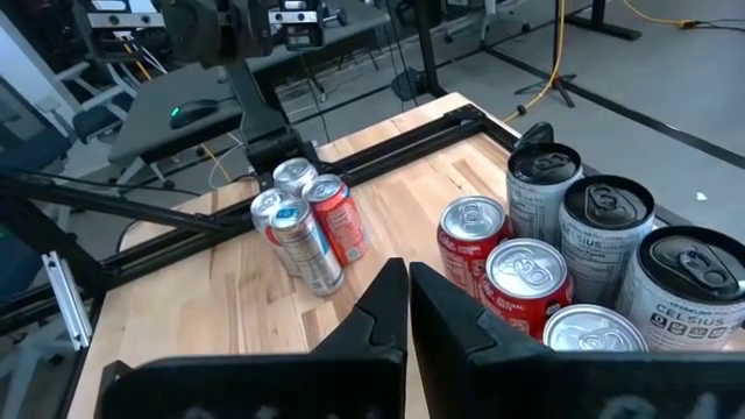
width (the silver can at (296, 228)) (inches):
1.9
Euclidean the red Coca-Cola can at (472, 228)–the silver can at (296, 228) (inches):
8.5
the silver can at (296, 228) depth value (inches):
17.3
